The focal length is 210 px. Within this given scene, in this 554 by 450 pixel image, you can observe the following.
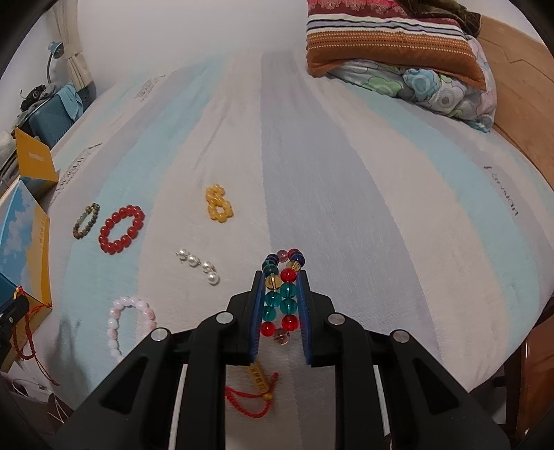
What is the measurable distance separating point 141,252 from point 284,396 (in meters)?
0.206

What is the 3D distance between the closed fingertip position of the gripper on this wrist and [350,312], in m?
0.082

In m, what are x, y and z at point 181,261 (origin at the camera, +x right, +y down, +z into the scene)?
(-0.103, 0.037, 0.198)

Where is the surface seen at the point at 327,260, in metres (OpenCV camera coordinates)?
(0.043, 0.034, 0.201)

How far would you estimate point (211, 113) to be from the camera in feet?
1.419

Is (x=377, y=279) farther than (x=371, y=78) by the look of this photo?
No

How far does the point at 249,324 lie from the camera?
0.073 m

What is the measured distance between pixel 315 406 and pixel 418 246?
19.4cm

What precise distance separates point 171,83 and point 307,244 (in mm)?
909

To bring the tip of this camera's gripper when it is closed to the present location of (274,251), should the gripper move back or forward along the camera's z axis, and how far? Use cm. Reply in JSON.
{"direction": "forward", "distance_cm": 7.8}

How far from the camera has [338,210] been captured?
23.8cm

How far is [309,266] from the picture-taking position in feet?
0.647

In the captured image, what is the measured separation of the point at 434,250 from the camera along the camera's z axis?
0.668 ft

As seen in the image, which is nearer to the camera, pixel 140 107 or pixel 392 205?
pixel 392 205

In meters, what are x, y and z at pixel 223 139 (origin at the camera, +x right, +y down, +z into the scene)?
(-0.103, -0.152, 0.343)

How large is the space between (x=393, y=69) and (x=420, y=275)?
2.359 feet

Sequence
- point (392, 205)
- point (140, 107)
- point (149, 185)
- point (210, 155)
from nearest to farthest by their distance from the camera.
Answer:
point (392, 205)
point (149, 185)
point (210, 155)
point (140, 107)

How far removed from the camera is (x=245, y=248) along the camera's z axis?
0.209 metres

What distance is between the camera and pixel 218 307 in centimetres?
17.2

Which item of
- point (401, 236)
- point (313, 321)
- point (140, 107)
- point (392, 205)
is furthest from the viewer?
point (140, 107)

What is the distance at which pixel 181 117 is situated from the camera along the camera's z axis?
434 millimetres

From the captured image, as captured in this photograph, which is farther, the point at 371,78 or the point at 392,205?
the point at 371,78

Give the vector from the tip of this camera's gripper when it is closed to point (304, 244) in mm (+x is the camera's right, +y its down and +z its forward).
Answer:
(21, -18, 82)

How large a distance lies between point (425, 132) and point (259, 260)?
48.8 centimetres

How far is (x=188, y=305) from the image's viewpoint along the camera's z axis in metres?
0.172

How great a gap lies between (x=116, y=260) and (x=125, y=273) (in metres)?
0.027

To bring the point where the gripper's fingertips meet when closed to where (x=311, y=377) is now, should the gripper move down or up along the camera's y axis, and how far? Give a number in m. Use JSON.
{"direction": "down", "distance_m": 0.084}
